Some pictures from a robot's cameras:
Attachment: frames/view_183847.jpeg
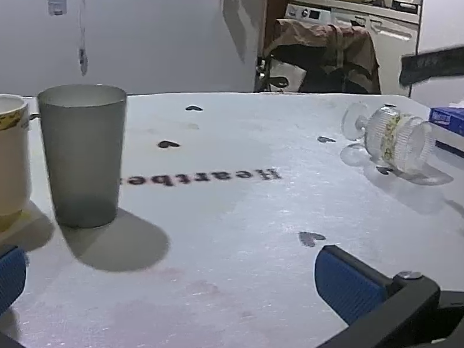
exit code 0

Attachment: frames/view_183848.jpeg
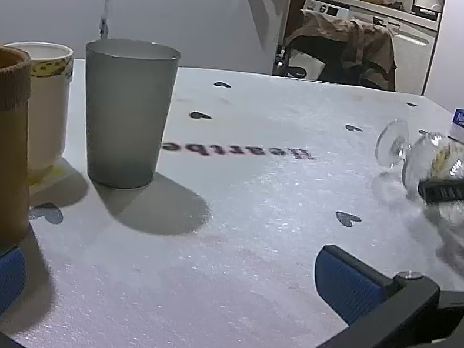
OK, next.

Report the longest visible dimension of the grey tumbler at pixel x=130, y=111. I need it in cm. 12.9
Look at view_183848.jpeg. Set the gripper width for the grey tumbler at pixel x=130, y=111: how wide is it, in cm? 6.6
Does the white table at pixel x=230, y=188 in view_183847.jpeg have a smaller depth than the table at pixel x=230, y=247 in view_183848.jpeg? no
